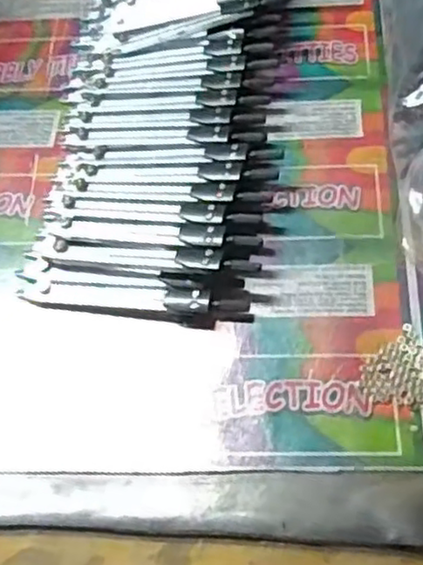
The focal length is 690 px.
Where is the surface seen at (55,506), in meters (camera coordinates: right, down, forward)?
(-0.064, 0.092, 0.293)

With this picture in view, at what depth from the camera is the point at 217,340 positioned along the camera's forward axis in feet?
1.091

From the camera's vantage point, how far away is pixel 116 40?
1.393ft

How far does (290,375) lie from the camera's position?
315mm

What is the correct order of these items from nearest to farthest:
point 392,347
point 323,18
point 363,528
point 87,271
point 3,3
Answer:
1. point 363,528
2. point 392,347
3. point 87,271
4. point 323,18
5. point 3,3

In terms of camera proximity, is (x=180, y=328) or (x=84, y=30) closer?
(x=180, y=328)

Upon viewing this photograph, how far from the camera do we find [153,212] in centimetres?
35.6

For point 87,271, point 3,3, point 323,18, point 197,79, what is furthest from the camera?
point 3,3

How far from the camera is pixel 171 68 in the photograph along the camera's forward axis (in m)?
0.409

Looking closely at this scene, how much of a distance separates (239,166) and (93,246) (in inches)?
3.32

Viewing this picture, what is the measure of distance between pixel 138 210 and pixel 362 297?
122mm

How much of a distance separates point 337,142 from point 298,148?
0.87 inches

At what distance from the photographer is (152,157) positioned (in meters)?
0.377

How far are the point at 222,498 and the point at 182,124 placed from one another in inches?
7.89

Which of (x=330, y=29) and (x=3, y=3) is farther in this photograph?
(x=3, y=3)

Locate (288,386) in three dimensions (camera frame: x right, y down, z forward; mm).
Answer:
(35, 47, 312)

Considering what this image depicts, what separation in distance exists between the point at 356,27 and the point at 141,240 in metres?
0.204

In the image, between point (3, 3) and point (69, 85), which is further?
point (3, 3)

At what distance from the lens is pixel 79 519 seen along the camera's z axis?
0.953 feet

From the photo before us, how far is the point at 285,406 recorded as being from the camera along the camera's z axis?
307 millimetres

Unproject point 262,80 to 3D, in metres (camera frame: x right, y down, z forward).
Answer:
(0.030, -0.115, 0.394)

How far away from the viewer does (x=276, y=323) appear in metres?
0.330

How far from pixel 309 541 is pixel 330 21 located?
317 millimetres
